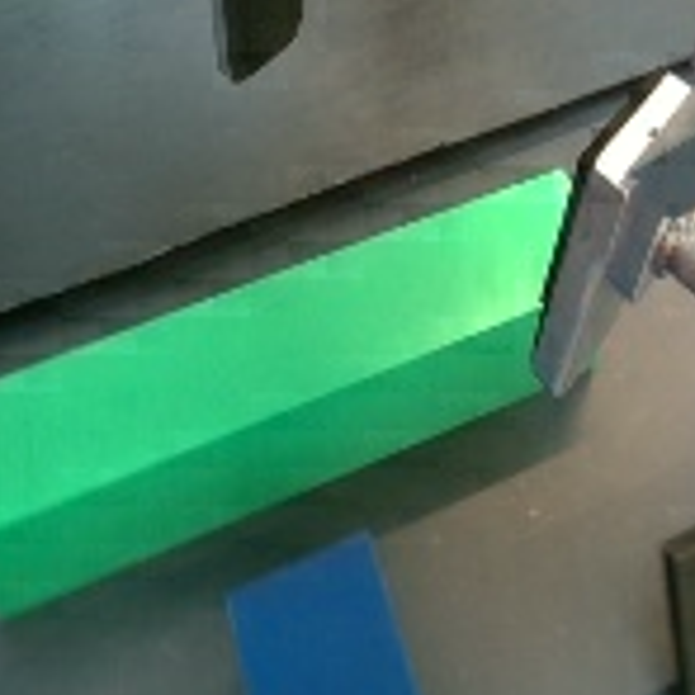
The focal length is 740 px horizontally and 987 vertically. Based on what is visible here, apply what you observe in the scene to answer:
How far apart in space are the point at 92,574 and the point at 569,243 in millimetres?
163

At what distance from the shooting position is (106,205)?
26.5 cm

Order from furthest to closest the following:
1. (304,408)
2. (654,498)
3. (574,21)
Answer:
1. (574,21)
2. (654,498)
3. (304,408)

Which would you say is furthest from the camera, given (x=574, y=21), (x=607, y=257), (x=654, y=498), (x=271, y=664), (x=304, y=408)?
(x=574, y=21)

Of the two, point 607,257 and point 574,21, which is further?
point 574,21

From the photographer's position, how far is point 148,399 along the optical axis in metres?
0.21

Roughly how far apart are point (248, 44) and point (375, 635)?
109 mm

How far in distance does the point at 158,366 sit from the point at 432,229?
9.0 centimetres

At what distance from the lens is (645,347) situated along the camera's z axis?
0.837ft

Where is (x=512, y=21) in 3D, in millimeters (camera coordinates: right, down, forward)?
(66, -97, 290)

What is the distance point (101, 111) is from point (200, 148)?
36mm

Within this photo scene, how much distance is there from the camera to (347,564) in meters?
0.18

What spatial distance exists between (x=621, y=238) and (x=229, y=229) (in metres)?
0.19

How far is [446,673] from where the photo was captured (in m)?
0.21

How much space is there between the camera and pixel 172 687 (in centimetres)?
21.0

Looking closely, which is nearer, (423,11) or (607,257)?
(607,257)

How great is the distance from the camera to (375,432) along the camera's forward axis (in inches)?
9.01

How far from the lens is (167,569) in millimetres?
226

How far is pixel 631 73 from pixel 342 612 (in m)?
0.22

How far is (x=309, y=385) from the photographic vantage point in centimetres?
20.9

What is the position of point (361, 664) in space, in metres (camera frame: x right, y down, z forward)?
(0.003, 0.055, 0.174)

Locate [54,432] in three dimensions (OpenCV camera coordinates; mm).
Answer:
(-81, 18, 205)
